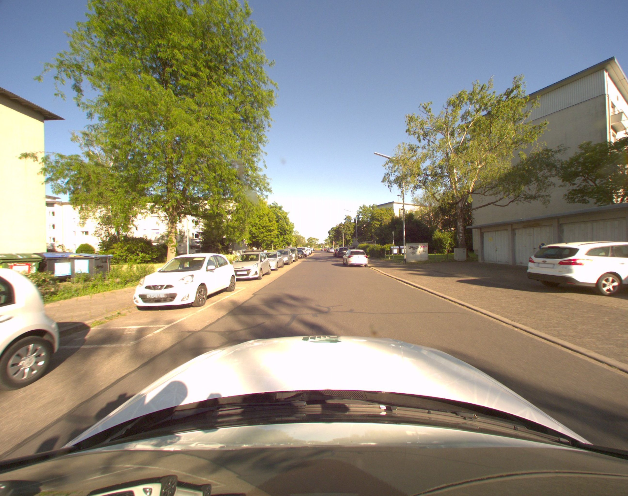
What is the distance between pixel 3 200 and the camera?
667 inches

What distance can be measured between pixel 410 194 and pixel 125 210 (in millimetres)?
23142

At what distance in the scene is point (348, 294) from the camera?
7.77 metres

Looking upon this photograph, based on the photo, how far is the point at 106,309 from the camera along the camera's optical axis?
620cm

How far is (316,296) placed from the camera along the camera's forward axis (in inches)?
292

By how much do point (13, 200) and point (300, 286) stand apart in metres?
23.9

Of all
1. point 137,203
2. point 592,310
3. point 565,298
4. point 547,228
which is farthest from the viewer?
point 137,203

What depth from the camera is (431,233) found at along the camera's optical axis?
1575 inches

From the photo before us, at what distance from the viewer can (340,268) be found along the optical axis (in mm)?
17513

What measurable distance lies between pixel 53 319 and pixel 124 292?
6.71 meters

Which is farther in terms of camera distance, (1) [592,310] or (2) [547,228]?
(2) [547,228]

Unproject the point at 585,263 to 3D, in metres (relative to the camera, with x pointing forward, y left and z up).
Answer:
(6.64, -7.56, -0.47)

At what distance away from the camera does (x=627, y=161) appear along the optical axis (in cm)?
1289

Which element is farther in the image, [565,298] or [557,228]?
[557,228]

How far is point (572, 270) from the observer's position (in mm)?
6731

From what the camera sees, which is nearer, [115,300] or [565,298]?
[565,298]

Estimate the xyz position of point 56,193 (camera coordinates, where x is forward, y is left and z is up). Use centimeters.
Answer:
(1906, 2125, 429)

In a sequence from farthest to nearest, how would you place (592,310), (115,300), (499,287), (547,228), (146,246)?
(146,246)
(547,228)
(499,287)
(115,300)
(592,310)

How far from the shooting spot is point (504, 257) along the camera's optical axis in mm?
15449

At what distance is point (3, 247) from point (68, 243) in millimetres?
43264

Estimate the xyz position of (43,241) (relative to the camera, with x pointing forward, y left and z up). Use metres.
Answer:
(19.28, 22.57, 0.39)

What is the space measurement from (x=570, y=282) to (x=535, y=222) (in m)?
8.31

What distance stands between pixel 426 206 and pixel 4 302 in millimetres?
73023
